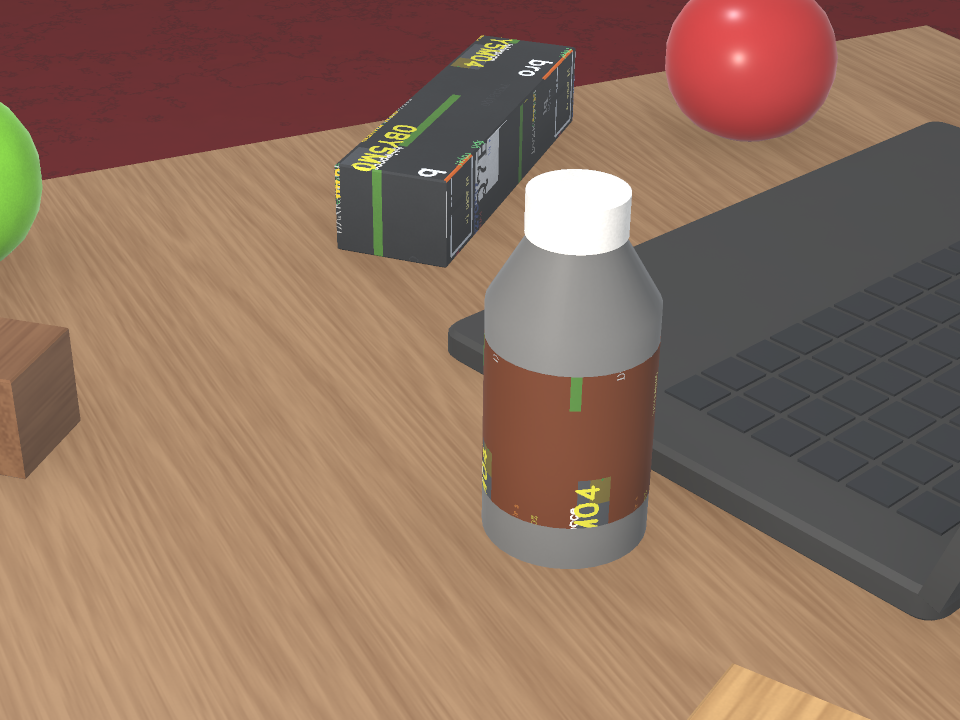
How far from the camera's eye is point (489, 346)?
474mm

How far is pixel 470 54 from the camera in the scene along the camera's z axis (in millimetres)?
776

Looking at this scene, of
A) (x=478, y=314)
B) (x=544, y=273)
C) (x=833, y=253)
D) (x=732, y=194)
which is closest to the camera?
(x=544, y=273)

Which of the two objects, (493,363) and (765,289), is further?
(765,289)

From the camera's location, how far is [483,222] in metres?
0.701

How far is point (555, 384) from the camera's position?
0.461 metres

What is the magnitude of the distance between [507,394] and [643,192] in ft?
0.932

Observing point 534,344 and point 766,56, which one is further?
point 766,56

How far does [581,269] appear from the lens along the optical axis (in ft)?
1.487

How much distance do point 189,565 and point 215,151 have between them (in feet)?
1.059

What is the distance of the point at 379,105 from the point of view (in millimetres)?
3136

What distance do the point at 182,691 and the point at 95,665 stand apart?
0.028 metres

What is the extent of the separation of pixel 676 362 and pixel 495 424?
117 millimetres

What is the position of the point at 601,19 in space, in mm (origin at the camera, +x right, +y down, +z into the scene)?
(268, -752, 3603)

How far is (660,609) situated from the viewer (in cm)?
47.6

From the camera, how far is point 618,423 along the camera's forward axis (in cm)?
47.0

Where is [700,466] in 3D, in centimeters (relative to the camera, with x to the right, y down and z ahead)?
(7.0, 3.4, 52.1)
